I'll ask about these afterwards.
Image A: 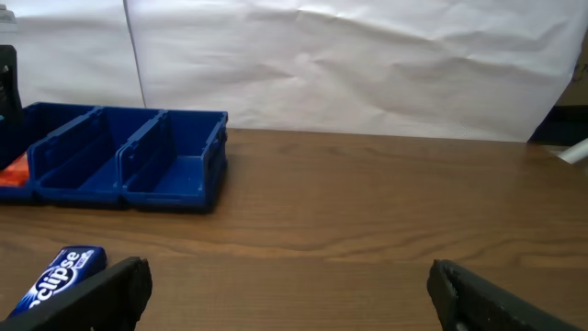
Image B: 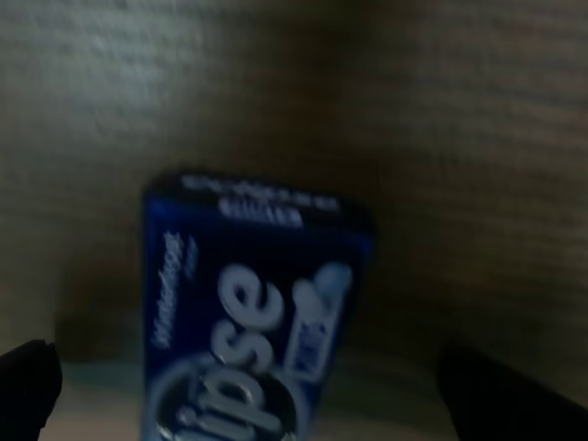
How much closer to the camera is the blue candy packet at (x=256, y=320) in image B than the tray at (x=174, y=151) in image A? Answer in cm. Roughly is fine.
41
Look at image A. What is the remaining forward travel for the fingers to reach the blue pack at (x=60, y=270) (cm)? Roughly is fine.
11
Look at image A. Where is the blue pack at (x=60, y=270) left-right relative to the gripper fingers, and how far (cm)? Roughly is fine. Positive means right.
-21
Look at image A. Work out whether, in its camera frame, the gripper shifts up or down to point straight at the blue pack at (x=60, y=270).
down
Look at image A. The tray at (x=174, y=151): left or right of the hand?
left
